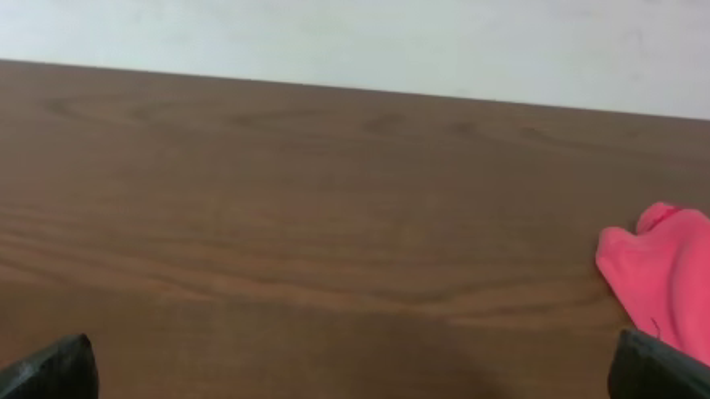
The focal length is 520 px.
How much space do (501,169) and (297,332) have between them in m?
0.259

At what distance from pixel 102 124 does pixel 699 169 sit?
57.7 cm

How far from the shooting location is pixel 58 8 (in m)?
0.559

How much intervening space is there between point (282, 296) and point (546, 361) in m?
0.162

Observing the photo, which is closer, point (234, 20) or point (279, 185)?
point (279, 185)

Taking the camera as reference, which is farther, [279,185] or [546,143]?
[546,143]

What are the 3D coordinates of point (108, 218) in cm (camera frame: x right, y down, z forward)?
(-18.2, 1.4, 38.3)

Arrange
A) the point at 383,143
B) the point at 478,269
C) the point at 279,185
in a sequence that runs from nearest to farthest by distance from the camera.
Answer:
the point at 478,269, the point at 279,185, the point at 383,143

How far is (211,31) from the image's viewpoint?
1.846 feet

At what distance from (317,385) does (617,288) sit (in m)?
0.213

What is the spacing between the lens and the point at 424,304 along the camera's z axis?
1.100 feet

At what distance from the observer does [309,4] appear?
54.1 cm

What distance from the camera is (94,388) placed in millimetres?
97

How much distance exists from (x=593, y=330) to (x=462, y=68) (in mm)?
335

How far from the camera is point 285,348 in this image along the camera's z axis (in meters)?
0.301

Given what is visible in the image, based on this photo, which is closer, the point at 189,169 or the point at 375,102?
the point at 189,169

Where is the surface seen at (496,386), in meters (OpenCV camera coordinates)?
(0.078, 0.103, 0.289)

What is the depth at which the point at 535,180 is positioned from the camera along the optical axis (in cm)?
46.5

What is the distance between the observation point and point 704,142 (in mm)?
552

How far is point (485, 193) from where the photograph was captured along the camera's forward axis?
0.443 metres

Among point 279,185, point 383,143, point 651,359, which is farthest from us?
point 383,143

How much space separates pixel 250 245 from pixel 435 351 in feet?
0.484

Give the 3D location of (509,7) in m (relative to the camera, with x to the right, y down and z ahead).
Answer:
(0.159, -0.198, 0.532)
